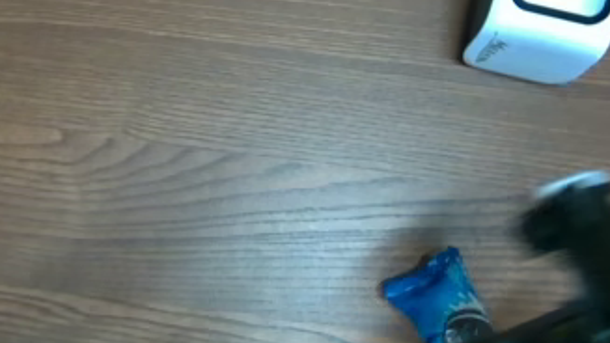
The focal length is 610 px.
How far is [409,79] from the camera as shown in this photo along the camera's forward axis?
1.642 ft

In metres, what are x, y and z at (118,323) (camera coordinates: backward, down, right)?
(-0.431, 0.112, -0.137)

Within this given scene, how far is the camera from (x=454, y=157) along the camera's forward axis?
0.493 m

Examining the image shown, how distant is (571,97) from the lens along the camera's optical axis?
0.518 meters

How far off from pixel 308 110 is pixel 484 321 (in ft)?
0.647

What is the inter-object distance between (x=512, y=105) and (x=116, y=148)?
31.4cm

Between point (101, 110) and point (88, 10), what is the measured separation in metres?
0.086

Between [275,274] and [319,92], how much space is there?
0.147 metres

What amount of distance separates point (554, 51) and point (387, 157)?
0.139m

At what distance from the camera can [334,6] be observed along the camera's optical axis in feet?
1.649

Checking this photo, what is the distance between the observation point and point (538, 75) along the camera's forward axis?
500mm

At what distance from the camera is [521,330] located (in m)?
0.317

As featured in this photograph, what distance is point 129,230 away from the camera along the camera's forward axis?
444mm

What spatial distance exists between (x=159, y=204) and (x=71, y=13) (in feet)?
0.566

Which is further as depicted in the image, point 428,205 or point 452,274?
point 428,205

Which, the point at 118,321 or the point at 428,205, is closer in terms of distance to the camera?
the point at 118,321

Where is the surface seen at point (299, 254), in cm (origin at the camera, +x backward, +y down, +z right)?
(-46.1, 6.2, -0.6)

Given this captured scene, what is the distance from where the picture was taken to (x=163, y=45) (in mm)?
475

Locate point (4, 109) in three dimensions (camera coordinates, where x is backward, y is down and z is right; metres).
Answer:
(-0.446, -0.049, -0.236)

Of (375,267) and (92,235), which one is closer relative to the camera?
(92,235)

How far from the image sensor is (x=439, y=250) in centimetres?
47.7
